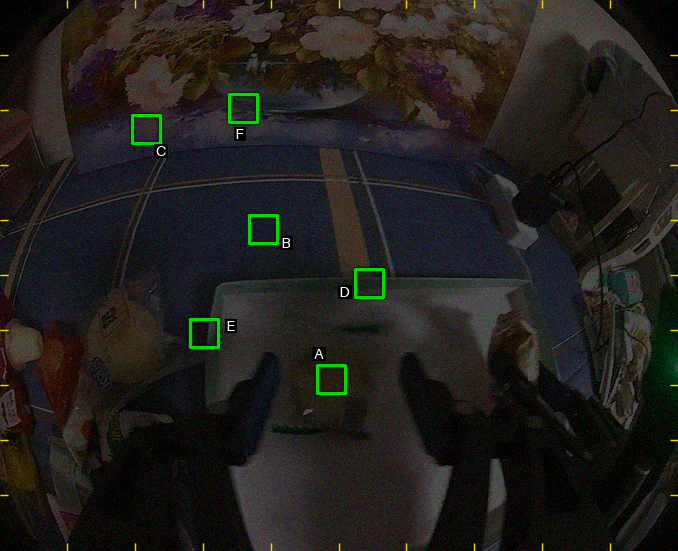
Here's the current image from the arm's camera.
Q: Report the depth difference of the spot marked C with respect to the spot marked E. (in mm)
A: The spot marked C is 34 millimeters farther back.
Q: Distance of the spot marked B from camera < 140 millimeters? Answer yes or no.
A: No.
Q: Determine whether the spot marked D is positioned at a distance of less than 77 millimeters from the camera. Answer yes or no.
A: No.
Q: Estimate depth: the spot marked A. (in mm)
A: It's 149 millimeters away.
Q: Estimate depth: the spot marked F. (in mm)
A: About 225 millimeters.
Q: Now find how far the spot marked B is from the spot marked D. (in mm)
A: About 104 millimeters apart.
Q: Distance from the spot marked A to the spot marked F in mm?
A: approx 286 millimeters
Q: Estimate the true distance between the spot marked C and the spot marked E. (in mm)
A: Around 261 millimeters.
